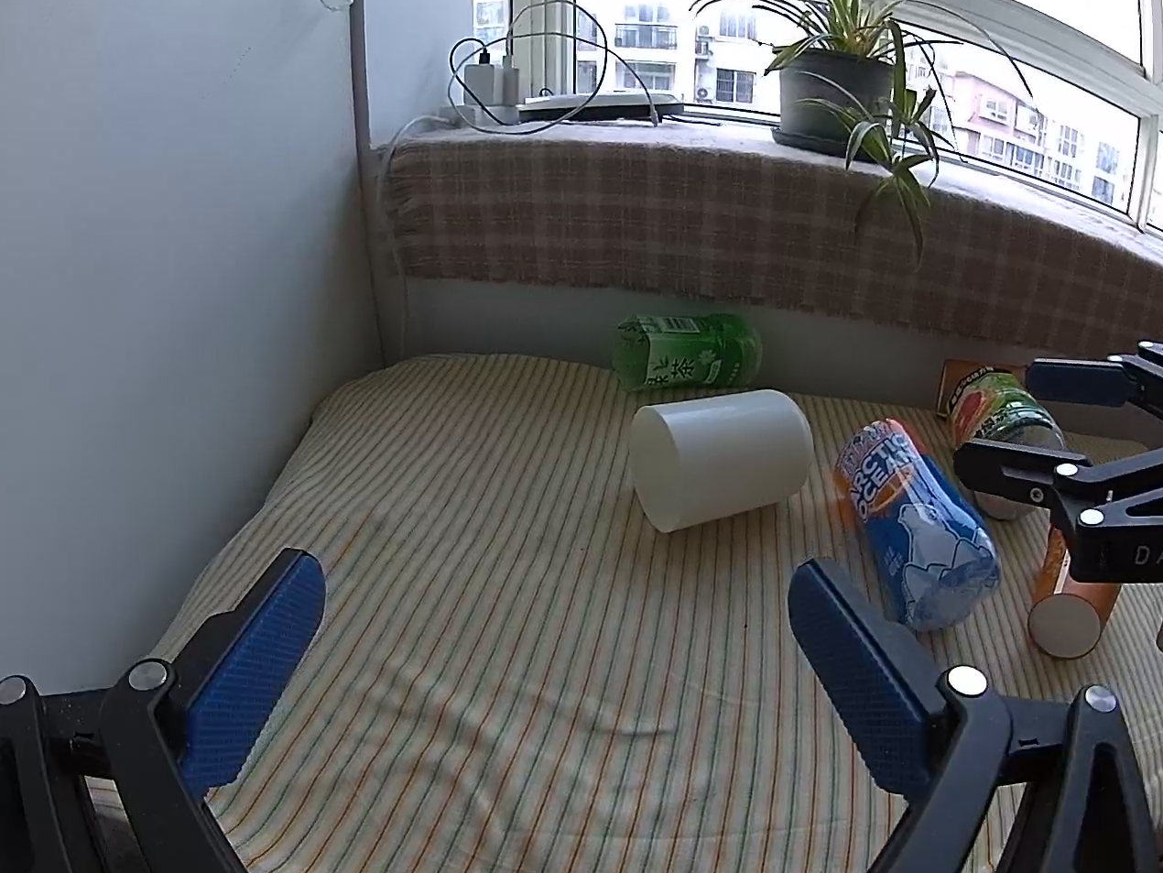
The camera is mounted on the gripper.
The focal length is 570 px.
Between the striped cloth at pixel x=551, y=723 and the plaid cloth at pixel x=674, y=210, the one closer to the camera is the striped cloth.
The actual distance between the plaid cloth at pixel x=674, y=210 and the striped cloth at pixel x=551, y=723 is close to three hundred ninety-six millimetres.
The plain white cup measures sixty-eight millimetres across.
In this image, the depth of the plain white cup is roughly two hundred ninety-six millimetres.
